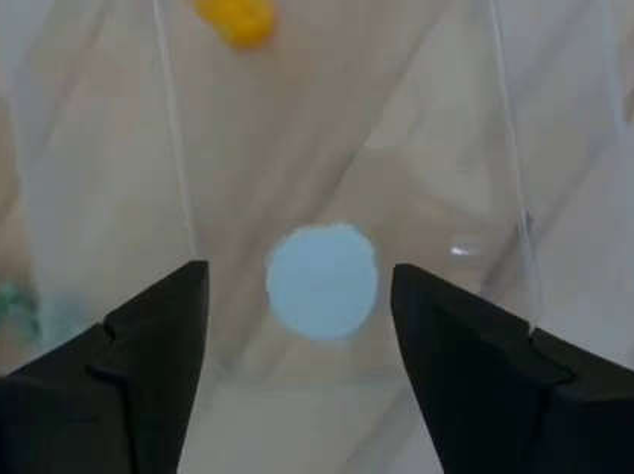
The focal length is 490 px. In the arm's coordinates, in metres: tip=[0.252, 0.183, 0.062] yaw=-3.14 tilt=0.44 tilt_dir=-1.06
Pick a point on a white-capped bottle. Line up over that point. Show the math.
White-capped bottle: at (323, 280)
Going straight down, the gripper lands at: (312, 288)
Offset right in the picture: about 0.002 m
Offset up in the picture: about 0.002 m
Picture right, in the arm's axes = (cos(yaw), sin(yaw)) = (cos(-3.14), sin(-3.14)) = (-1.000, -0.002)
Picture up, in the arm's axes = (-sin(yaw), cos(yaw)) = (0.002, -1.000)
Move = offset right * picture right + offset up * picture up = 0.002 * (-1.000, -0.002) + 0.002 * (0.002, -1.000) = (-0.002, -0.002) m
Target = tip + move = (0.252, 0.183) + (-0.002, -0.002) = (0.250, 0.181) m
Length of the move = sqrt((-0.002)^2 + (-0.002)^2) = 0.003 m
Lined up already (within 0.02 m)? 0.003 < 0.02, so yes
